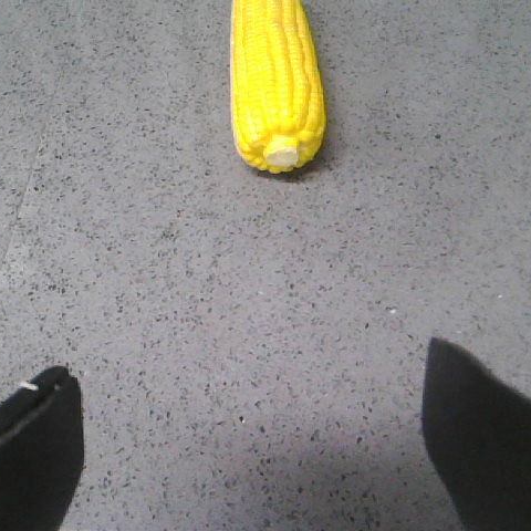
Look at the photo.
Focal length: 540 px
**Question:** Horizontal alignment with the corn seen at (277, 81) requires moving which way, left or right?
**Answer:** Right, I think.

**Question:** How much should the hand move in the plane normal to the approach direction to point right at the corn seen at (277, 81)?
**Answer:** Move 1.2 centimetres right and 5.4 centimetres up.

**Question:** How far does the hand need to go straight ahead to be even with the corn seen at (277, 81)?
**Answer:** Close to 20.4 centimetres.

